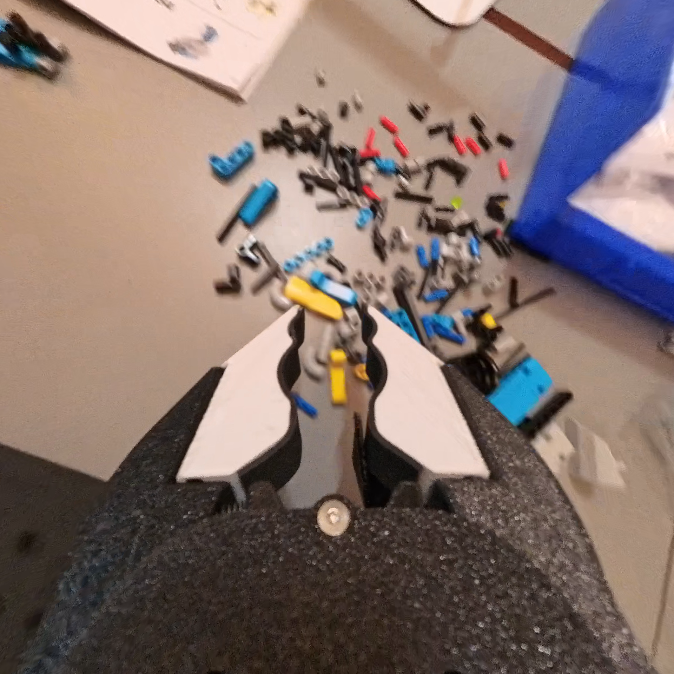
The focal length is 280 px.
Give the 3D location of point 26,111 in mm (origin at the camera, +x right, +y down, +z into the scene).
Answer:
(-199, -145, 181)

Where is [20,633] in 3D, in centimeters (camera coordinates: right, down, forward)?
(-13.3, 12.5, 11.9)

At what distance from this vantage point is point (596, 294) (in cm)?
22.7

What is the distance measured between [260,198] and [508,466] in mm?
191

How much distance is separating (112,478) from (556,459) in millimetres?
238

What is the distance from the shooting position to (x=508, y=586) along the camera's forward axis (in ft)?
0.142

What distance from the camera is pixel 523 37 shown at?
0.871ft

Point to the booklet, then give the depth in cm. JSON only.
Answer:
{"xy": [204, 40], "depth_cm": 20.8}

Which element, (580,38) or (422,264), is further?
(580,38)

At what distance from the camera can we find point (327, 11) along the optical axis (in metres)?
0.234

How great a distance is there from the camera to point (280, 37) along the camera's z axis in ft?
0.726

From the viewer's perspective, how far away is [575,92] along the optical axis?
0.750 ft

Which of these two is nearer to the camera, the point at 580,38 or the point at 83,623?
the point at 83,623

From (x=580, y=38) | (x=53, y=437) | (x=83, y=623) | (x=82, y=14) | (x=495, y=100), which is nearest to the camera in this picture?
(x=83, y=623)

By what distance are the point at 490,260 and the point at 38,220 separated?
302mm

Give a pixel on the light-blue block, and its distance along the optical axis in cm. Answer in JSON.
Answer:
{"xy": [521, 386], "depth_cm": 19.4}

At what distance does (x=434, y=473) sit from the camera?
6.3cm

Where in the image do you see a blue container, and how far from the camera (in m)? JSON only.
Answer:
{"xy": [601, 146], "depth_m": 0.151}

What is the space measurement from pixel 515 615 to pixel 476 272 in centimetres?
21.0

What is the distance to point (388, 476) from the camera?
7.3cm
